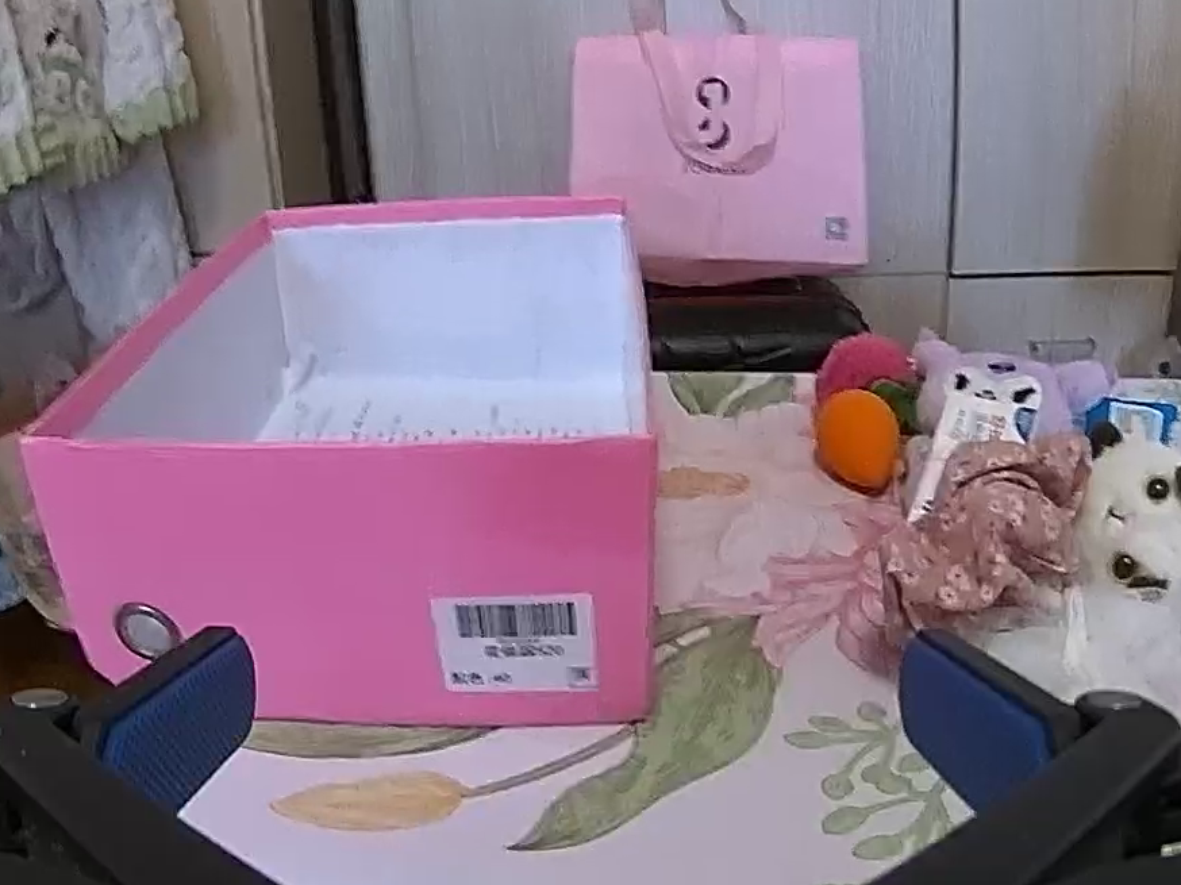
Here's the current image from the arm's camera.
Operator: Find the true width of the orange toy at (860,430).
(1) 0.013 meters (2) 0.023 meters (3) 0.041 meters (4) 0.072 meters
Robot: (3) 0.041 meters
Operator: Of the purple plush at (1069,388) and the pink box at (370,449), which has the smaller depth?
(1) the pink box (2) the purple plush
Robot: (1) the pink box
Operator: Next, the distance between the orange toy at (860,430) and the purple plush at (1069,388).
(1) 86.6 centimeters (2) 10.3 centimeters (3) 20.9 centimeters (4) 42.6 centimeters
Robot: (2) 10.3 centimeters
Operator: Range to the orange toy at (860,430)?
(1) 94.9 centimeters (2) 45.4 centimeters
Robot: (2) 45.4 centimeters
